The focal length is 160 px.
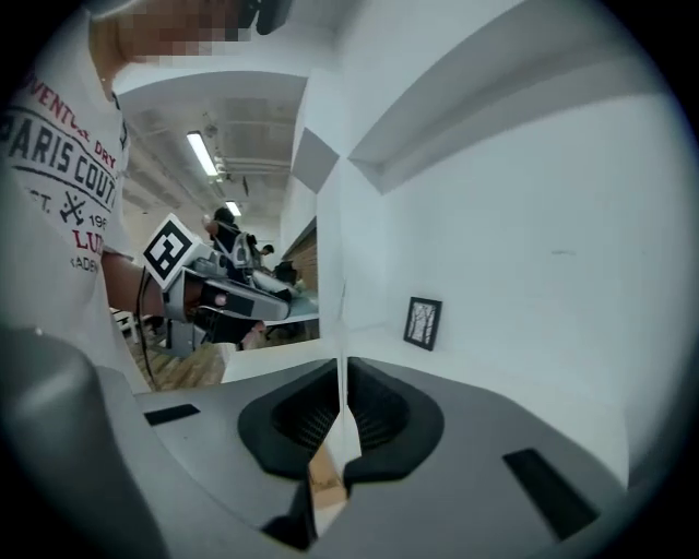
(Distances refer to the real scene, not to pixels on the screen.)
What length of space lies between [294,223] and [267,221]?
2.868 m

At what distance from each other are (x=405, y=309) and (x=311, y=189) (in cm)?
85.6

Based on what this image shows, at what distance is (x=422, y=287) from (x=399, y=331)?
7.99 inches

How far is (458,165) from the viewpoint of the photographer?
34.9 cm

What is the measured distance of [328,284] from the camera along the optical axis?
0.797m

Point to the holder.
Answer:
(322,480)

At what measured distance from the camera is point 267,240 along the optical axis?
14.565ft

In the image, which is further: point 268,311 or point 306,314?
point 306,314

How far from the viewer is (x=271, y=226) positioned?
4446mm

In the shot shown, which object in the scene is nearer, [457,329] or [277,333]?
[457,329]

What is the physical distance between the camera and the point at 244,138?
1.847 meters

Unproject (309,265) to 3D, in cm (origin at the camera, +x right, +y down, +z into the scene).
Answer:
(-47.4, -14.5, 204.4)

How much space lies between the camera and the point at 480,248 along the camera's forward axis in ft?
1.106

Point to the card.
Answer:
(341, 326)

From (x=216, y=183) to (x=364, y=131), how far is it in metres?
3.818

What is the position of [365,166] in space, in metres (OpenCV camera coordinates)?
(0.077, -0.476, 0.629)

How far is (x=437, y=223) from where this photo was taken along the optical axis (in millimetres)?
443

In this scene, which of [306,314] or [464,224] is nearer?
[464,224]

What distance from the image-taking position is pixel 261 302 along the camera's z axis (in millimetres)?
177
